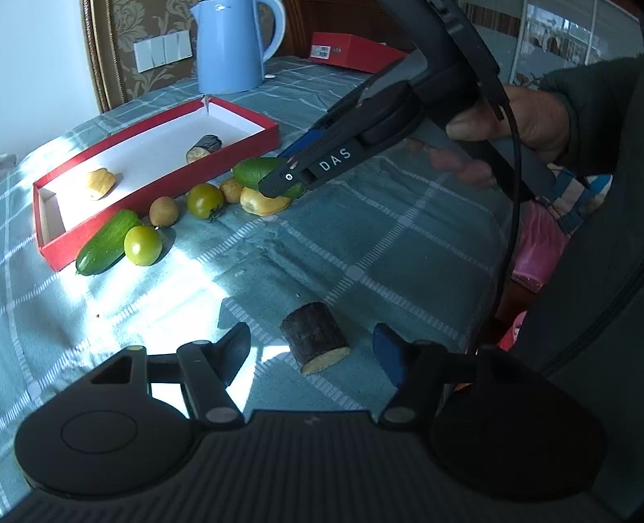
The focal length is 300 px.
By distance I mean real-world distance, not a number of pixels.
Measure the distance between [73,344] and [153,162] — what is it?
26.3 cm

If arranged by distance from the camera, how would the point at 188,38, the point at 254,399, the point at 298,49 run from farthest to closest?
the point at 298,49, the point at 188,38, the point at 254,399

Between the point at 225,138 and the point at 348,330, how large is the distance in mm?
324

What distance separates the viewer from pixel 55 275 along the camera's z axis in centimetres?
21.2

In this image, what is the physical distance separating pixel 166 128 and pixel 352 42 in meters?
0.521

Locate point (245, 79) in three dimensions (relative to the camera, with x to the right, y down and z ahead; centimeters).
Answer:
(-15.9, -38.7, 54.8)

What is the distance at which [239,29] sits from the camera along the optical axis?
18.38 inches

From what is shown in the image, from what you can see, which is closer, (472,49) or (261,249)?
(472,49)

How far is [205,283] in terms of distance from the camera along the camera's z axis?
0.736ft

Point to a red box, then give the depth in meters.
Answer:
(353, 51), 0.636 meters

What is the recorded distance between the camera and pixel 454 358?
0.292 feet

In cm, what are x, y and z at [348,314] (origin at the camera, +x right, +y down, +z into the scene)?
(1.9, 3.8, 21.9)

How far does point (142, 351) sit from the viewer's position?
0.084 m

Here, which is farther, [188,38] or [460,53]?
[188,38]

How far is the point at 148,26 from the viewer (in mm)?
510

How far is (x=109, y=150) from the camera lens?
13.48 inches

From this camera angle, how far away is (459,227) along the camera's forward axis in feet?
0.972

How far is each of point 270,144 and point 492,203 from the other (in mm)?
291
